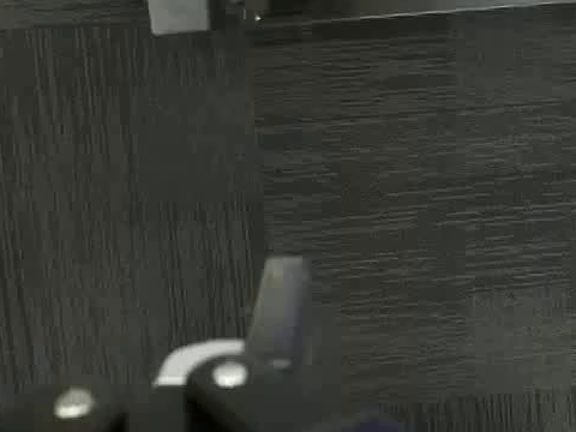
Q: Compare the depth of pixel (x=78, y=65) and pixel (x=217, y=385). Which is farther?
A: Pixel (x=78, y=65), I'd say.
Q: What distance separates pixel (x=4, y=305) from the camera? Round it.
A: The depth is 1.4m.
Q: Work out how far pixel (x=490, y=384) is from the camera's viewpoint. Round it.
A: That's 1.4m.
